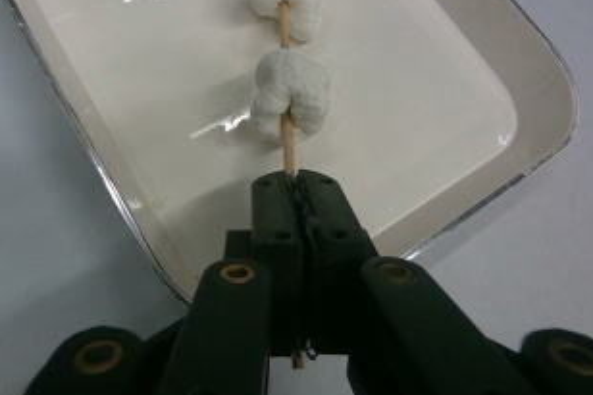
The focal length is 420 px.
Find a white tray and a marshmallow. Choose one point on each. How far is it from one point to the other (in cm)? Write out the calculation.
White tray: at (451, 118), depth ~ 14.5 cm
Marshmallow: at (293, 79), depth ~ 9.7 cm
Difference across the image ~ 6.0 cm
Depth difference = 14.5 - 9.7 = 4.8 cm
Distance = sqrt(difference across the image**2 + depth difference**2) = sqrt(6.0**2 + 4.8**2) = 7.7 cm
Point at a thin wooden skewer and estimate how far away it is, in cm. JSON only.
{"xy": [287, 122], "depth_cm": 10.3}
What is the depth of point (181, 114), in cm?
12.5
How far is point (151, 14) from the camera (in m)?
0.135
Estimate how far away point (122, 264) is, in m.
0.109
